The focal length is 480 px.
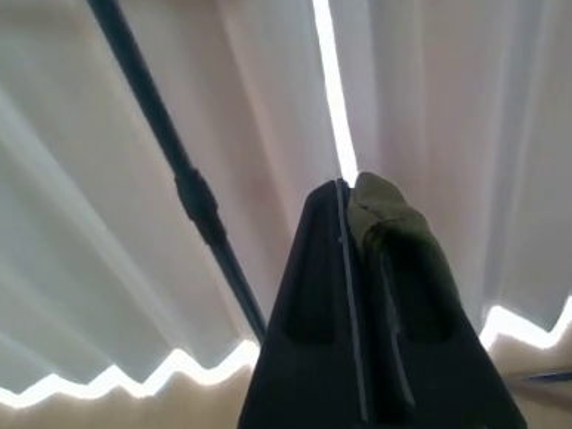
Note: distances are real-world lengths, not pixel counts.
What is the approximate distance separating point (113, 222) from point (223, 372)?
0.639 m

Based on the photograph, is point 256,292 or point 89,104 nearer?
point 89,104

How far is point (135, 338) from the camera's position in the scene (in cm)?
116.8

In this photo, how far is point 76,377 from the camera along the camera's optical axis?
1.290 metres

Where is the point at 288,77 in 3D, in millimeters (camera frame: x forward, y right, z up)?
(586, 3, 167)

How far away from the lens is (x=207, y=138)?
0.666m

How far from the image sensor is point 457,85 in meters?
0.603

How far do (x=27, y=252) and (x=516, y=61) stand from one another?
2.754 ft

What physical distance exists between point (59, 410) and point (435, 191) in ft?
3.726

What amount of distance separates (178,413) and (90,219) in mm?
673

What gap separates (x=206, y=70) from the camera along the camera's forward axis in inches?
23.86

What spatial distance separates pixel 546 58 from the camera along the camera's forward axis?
0.604 metres

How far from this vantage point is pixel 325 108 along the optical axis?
60.0cm

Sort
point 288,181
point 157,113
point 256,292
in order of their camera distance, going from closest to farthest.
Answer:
point 157,113 → point 288,181 → point 256,292

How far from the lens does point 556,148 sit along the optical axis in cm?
69.4

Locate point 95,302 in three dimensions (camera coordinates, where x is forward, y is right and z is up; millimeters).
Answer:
(1024, -398, -182)

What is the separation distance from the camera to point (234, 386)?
123.0 centimetres

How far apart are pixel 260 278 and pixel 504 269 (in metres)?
0.489

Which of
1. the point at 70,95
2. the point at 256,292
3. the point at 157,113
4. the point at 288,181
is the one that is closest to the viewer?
the point at 157,113

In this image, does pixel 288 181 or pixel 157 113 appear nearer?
pixel 157 113

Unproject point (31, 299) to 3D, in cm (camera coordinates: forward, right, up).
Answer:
(97.1, -50.1, -16.7)

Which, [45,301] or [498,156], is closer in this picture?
[498,156]

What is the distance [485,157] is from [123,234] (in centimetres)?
57.1
